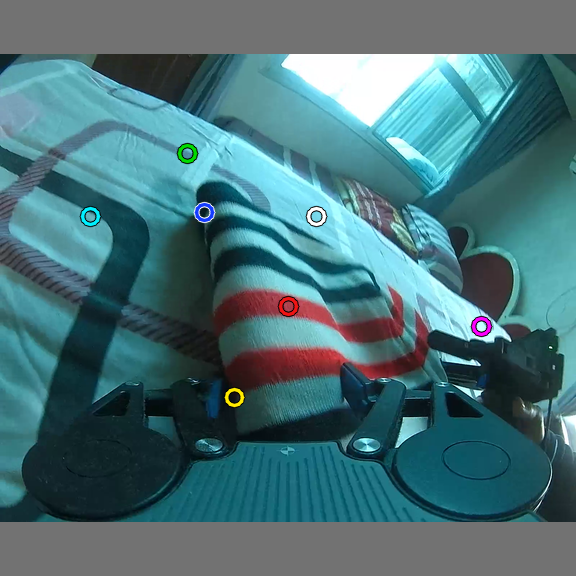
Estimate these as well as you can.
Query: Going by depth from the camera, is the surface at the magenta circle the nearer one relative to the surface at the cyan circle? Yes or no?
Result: no
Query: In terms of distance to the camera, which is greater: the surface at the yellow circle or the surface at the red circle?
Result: surface at the red circle
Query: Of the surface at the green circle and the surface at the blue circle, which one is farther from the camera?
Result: surface at the green circle
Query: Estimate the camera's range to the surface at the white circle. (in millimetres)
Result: 375
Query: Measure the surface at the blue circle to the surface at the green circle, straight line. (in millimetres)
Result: 162
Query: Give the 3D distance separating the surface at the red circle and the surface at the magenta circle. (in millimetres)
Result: 838
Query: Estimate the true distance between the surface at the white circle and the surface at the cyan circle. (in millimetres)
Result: 299
